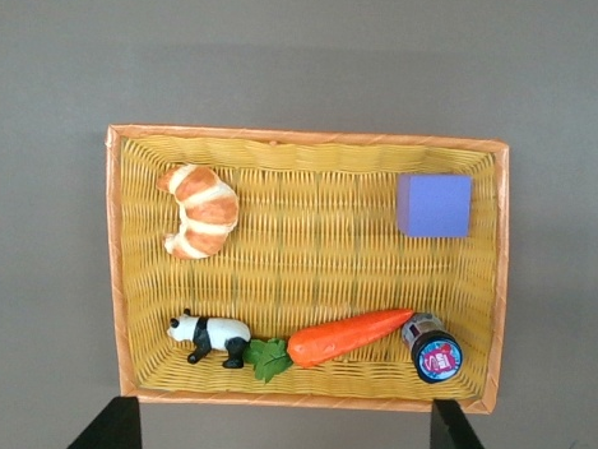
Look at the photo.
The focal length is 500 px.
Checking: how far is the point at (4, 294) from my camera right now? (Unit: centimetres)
57.1 cm
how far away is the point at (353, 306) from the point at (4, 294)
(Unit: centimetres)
40.0 cm
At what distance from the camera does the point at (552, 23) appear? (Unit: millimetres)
528 mm
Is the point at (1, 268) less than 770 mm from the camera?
yes
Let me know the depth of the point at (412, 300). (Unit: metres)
0.553 m
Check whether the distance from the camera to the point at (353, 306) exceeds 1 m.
no
